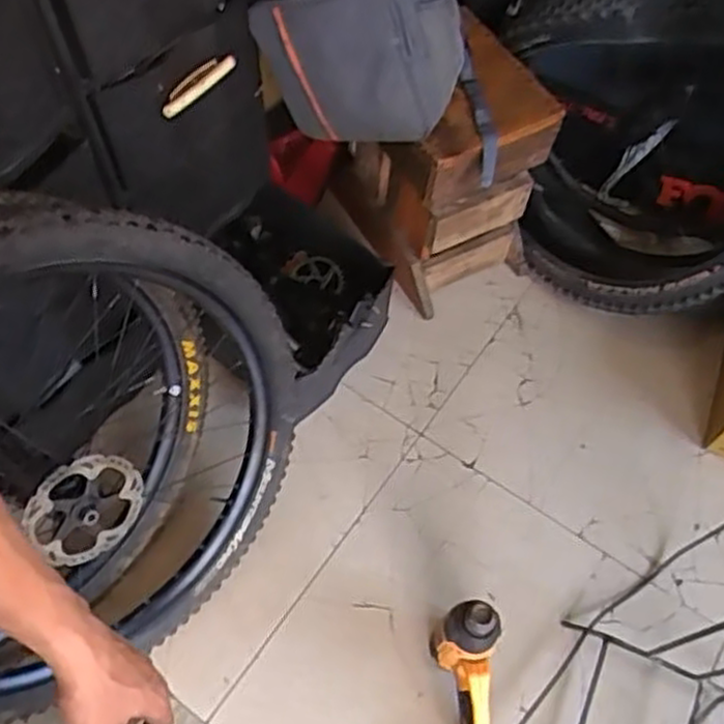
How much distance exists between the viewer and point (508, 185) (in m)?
1.319

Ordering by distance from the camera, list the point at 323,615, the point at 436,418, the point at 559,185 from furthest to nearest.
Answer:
the point at 559,185, the point at 436,418, the point at 323,615

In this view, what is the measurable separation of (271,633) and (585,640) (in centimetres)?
49.3

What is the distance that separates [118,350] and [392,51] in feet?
1.864

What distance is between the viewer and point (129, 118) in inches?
39.93

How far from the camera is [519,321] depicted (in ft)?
4.937

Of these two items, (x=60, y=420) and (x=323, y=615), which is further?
(x=323, y=615)

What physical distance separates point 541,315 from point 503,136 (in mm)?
411

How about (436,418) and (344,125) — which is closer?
(344,125)

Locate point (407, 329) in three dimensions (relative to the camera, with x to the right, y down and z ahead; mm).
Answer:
(87, -61, 1482)

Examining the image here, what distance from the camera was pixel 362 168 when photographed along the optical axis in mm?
1479

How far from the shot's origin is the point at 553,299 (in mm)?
1511

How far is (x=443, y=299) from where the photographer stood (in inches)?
59.61

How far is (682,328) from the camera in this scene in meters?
1.490

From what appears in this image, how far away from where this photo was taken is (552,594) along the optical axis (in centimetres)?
126.2

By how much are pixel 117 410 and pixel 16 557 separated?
2.309ft

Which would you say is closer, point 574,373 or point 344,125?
point 344,125

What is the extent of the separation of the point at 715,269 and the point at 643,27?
15.50 inches

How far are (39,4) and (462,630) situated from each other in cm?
91.7

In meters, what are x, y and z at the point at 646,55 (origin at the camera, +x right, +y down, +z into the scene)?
(0.450, -0.485, 1.233)

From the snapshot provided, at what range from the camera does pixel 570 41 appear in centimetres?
127.0

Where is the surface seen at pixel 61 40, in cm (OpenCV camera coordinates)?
(-34.8, -37.2, 89.1)

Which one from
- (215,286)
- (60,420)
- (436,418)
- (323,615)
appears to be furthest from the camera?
(436,418)
